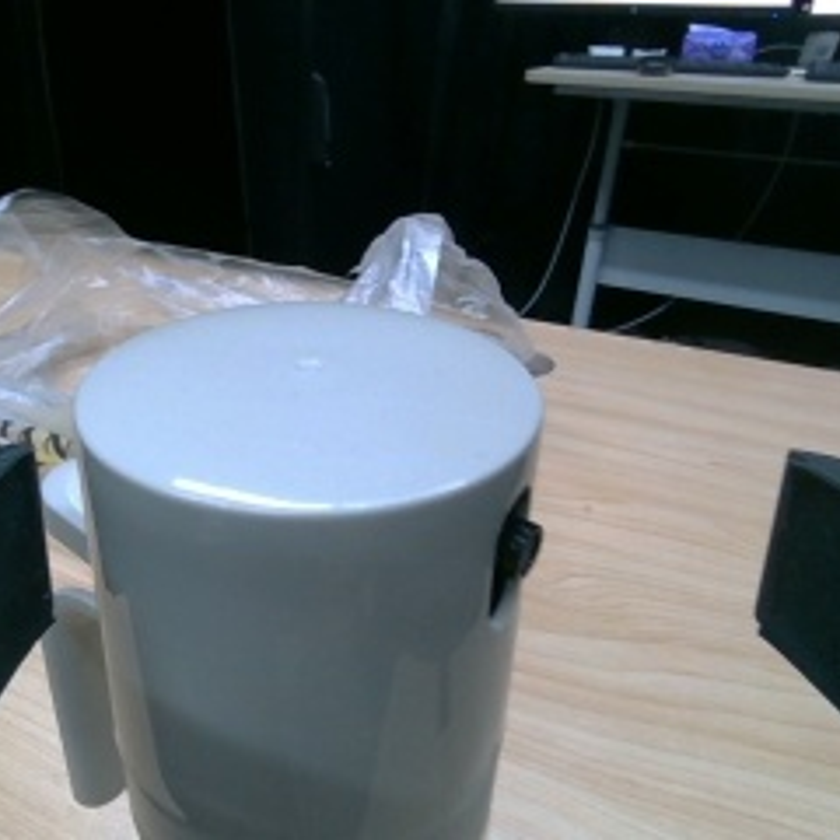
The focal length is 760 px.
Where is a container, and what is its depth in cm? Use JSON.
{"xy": [313, 561], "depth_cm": 7.3}
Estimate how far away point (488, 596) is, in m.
0.086
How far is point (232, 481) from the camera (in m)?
0.075
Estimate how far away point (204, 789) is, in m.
0.091
